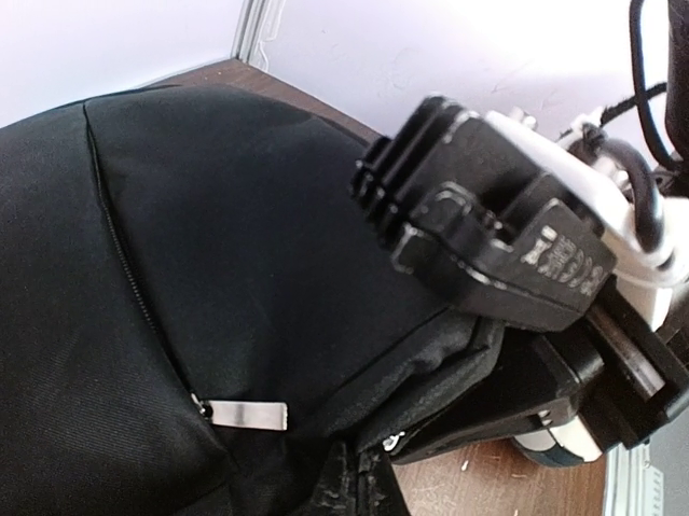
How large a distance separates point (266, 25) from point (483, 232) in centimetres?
64.8

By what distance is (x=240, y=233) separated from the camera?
139 mm

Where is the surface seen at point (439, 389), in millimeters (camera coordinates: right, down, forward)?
(24, 33, 85)

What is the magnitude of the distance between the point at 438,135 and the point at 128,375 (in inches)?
4.44

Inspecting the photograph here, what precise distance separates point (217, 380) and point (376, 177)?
0.269 feet

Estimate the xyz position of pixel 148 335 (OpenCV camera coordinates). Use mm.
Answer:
(-67, 26, 110)

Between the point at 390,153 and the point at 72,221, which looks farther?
the point at 72,221

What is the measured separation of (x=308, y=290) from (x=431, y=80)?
47.7 centimetres

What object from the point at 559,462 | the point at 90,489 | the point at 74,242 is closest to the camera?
the point at 90,489

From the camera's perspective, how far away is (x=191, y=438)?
94 millimetres

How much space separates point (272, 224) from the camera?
0.140 metres

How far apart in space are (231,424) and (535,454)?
231 millimetres

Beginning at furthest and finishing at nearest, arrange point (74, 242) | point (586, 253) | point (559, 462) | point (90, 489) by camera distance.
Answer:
point (559, 462), point (74, 242), point (90, 489), point (586, 253)

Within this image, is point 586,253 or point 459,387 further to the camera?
point 459,387

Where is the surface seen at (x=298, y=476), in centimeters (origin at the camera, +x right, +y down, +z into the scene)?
(-1.4, 6.2, 9.0)

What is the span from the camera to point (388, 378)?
86 mm

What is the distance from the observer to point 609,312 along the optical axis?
0.087 metres

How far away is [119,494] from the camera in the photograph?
0.083 meters

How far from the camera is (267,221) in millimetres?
141

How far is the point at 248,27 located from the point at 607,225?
65.0 cm

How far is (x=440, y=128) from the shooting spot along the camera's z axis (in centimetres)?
5.1

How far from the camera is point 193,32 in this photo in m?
0.440

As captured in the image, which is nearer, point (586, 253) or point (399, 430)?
point (586, 253)
